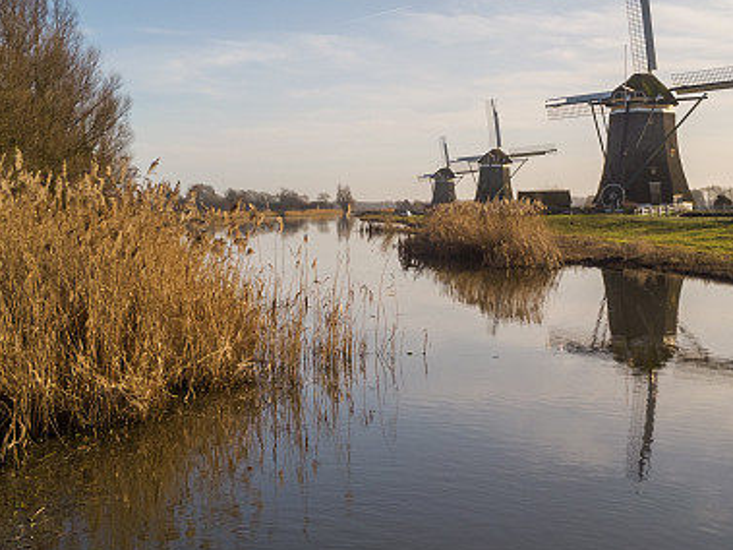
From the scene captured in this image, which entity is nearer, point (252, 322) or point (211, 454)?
point (211, 454)

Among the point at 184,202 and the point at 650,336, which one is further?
the point at 650,336

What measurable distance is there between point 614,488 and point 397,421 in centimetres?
270

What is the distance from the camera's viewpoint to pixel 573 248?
30028 millimetres

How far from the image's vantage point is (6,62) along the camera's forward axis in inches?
933

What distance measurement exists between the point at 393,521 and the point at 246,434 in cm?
257

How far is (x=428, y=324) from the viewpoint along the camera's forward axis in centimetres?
1533

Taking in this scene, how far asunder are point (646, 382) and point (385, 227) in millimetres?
38860

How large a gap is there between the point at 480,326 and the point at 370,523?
952cm

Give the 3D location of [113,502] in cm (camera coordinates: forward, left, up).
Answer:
(658, 189, -169)

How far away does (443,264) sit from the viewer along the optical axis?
2879cm

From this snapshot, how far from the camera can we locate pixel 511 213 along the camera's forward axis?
2783 cm

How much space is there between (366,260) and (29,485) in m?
22.8

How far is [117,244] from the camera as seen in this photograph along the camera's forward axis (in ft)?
29.1

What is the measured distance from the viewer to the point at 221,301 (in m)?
10.1

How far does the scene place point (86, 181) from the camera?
949 centimetres

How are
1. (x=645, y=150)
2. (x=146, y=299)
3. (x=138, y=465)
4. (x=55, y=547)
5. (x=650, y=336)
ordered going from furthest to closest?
1. (x=645, y=150)
2. (x=650, y=336)
3. (x=146, y=299)
4. (x=138, y=465)
5. (x=55, y=547)

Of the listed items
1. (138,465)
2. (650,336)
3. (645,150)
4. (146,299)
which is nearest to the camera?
(138,465)

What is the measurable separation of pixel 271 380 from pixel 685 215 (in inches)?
1399

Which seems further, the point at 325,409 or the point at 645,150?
the point at 645,150

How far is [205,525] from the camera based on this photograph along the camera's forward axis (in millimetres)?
6227

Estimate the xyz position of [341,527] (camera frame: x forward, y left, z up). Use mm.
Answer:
(6185, 169, -1780)

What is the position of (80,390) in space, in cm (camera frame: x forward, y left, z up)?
(821, 269, -107)
